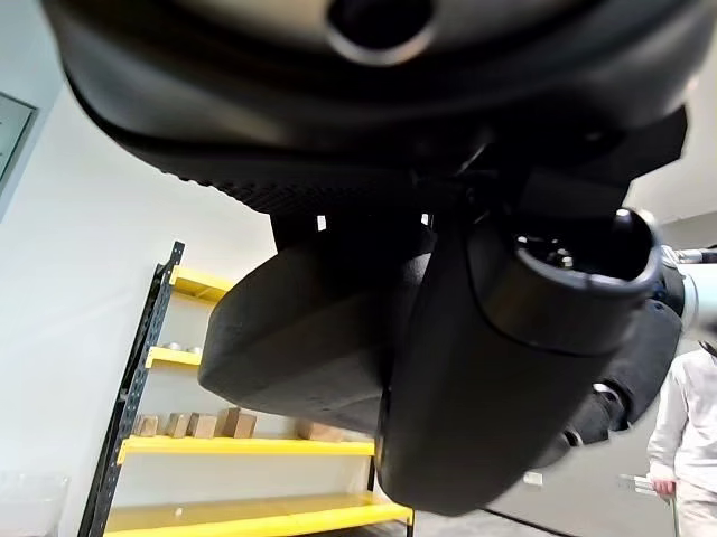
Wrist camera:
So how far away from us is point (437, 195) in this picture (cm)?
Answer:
7.3cm
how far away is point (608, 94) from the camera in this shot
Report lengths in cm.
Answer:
4.8cm
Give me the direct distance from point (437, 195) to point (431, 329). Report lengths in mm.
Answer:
32mm
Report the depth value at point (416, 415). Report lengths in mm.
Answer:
92mm
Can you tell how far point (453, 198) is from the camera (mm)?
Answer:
74mm
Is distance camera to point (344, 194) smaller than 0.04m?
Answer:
no
